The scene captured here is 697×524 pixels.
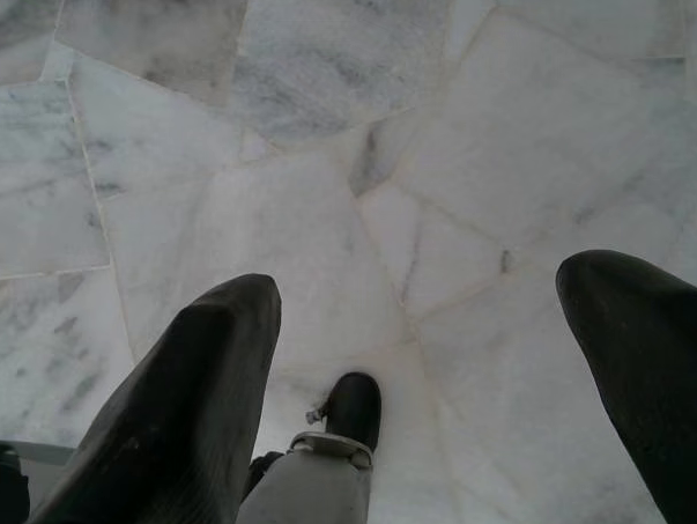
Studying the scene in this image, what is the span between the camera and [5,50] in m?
0.785

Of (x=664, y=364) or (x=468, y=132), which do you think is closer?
(x=664, y=364)

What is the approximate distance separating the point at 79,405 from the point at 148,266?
0.738ft

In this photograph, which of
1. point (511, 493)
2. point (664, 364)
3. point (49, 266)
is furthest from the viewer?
point (49, 266)

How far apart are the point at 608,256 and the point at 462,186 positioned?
61.1cm

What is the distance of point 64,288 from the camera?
2.356 ft

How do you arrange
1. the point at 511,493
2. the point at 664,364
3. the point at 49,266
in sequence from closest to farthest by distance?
1. the point at 664,364
2. the point at 511,493
3. the point at 49,266

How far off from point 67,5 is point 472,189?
2.401ft

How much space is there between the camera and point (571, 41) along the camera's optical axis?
69.4 cm

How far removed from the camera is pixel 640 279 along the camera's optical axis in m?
0.077

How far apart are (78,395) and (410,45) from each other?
0.721m

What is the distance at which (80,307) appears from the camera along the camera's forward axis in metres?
0.712

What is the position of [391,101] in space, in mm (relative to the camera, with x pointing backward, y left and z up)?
(-704, -65, 242)

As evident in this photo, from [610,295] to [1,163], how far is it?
3.013 ft

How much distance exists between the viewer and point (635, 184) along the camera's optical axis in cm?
66.0

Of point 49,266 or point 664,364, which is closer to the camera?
point 664,364

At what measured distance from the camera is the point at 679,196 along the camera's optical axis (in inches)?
25.76

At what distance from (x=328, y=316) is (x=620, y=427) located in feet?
1.959

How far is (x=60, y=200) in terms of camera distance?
73.7cm

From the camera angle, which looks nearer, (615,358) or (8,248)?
(615,358)

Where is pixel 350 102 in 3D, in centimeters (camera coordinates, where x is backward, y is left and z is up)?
(-71.0, -0.4, 24.2)

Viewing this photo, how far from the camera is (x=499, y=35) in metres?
0.702

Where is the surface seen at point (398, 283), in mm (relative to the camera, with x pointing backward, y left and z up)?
(-669, -71, -30)
